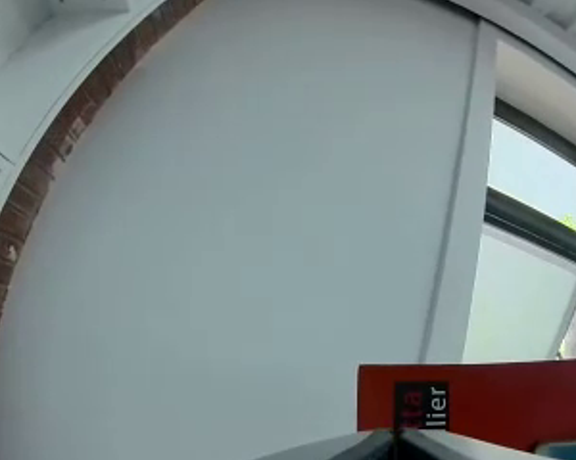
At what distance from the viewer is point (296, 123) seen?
0.798 metres

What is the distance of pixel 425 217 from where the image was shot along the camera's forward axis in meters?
0.677

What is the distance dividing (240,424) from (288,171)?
57.8 centimetres

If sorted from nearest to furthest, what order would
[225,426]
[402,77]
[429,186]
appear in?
[225,426] → [429,186] → [402,77]

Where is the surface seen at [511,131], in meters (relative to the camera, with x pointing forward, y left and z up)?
(1.241, -1.127, 0.603)

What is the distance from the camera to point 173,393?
1.839 feet

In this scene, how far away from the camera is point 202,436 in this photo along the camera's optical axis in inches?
20.56

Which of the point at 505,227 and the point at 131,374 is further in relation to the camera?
the point at 505,227

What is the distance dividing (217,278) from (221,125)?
1.341 feet

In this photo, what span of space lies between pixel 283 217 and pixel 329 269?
0.160 metres

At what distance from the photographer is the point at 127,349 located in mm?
604

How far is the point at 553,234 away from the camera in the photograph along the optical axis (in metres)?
0.911

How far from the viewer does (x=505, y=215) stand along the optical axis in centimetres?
96.2

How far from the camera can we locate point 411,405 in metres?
0.206

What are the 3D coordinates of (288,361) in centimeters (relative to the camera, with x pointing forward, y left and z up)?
(56.6, 0.9, -26.5)

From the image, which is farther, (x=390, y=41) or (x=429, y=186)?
(x=390, y=41)

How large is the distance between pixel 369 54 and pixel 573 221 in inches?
51.07

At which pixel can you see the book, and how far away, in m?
(482, 399), 0.187 m
